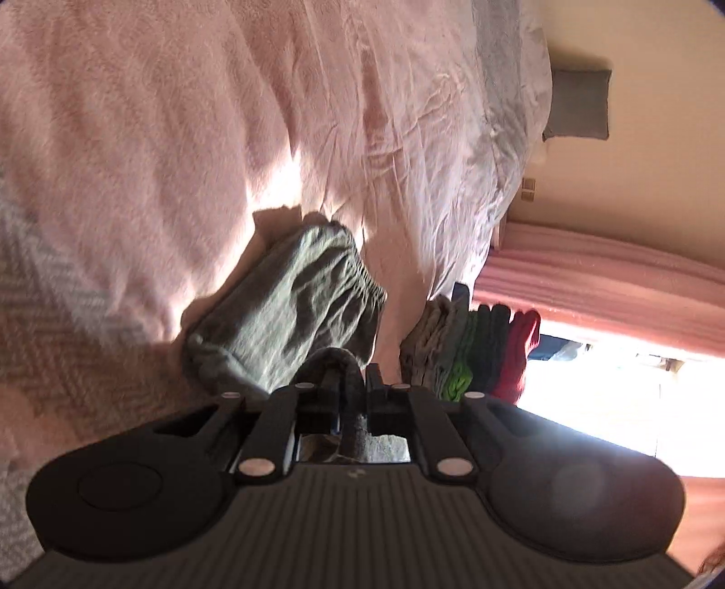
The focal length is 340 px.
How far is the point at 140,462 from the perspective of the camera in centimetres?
5.3

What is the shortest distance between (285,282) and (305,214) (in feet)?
0.247

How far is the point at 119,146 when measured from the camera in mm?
113

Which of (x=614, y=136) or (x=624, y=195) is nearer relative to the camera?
(x=614, y=136)

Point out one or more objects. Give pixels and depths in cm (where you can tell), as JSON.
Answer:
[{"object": "fuzzy pink blanket", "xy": [150, 136], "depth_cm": 12.7}, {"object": "window", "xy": [635, 399]}, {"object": "grey cushion", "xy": [578, 104], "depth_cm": 122.9}, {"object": "wrinkled pale pink sheet", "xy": [422, 150], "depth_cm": 49.4}]

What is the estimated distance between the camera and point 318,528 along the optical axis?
0.044 metres

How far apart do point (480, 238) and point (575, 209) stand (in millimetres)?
1294

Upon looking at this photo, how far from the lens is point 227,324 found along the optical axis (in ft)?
0.629

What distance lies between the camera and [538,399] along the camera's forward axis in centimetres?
204.8

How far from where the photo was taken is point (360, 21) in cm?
26.4

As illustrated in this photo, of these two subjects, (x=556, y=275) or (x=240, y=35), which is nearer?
(x=240, y=35)

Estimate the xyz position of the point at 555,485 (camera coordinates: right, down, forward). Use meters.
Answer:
(0.038, 0.038, 0.048)

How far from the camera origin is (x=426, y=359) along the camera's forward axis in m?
0.602

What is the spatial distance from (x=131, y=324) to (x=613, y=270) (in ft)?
6.944

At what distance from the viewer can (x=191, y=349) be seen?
0.576 ft

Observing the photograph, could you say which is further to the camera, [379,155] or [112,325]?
[379,155]

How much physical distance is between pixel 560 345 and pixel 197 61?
2099 millimetres

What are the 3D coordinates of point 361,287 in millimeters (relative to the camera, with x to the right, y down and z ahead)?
(6, -1, 334)
